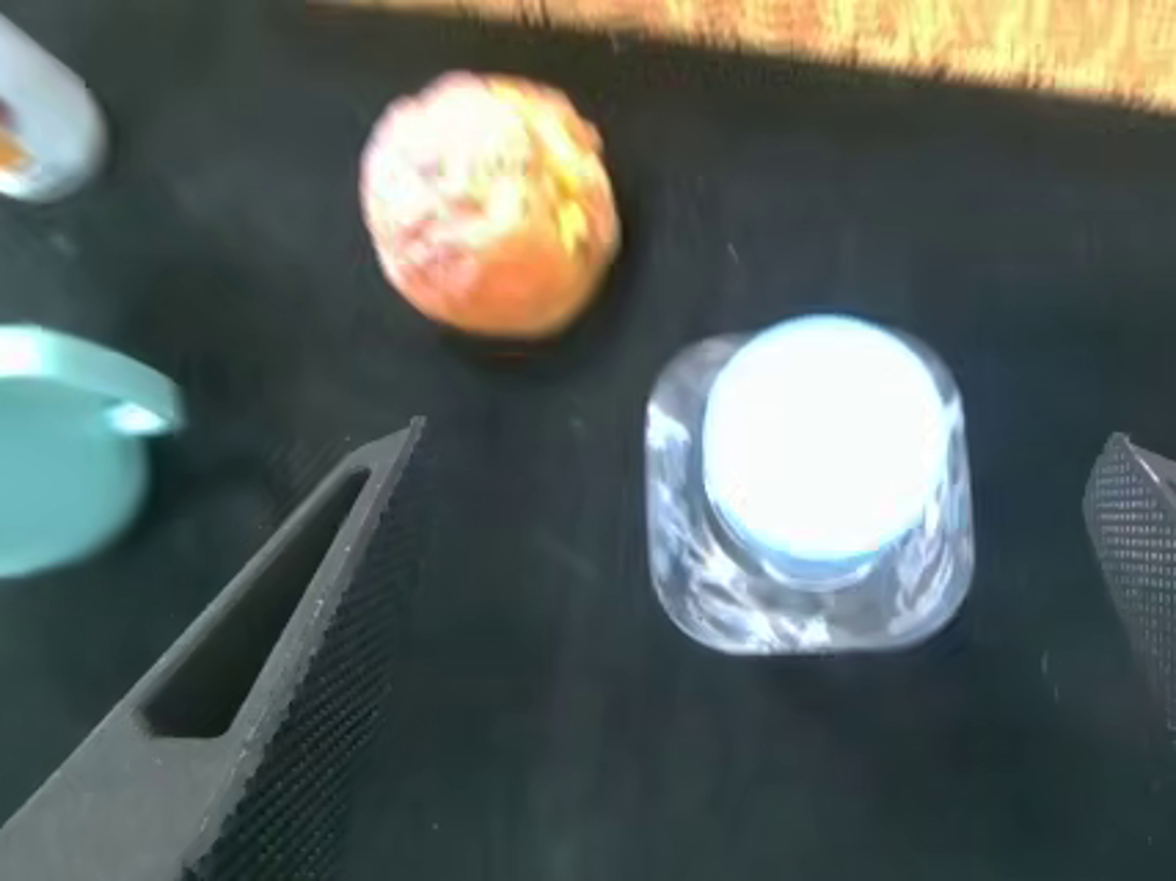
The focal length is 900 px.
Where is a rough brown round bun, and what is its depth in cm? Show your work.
Position in the image: (486, 183)
Endpoints: (490, 75), (490, 334)
Apparent span = 334 - 75 = 259 px
Physical span ≈ 7.5 cm
Depth = focal length · physical span / apparent span = 900 · 7.5 / 259 = 26.1 cm
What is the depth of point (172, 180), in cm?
31.5
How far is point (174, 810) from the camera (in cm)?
6.9
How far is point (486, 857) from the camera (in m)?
0.275
